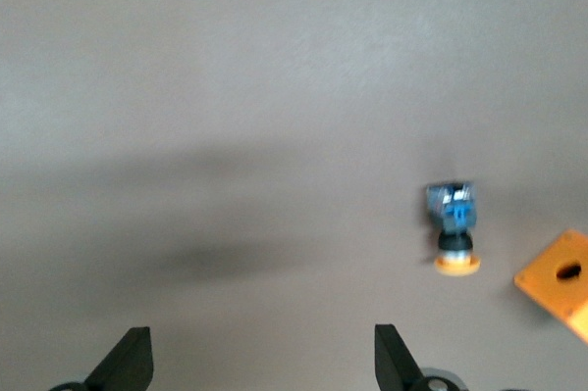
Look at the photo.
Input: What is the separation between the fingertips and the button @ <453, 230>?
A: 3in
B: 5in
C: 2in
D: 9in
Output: D
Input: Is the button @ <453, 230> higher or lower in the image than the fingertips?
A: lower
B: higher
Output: B
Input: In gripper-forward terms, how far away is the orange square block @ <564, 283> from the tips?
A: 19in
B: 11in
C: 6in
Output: C
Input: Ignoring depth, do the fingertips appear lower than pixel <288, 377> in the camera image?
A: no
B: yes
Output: A
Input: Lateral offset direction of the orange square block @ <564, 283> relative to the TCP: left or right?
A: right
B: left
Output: A
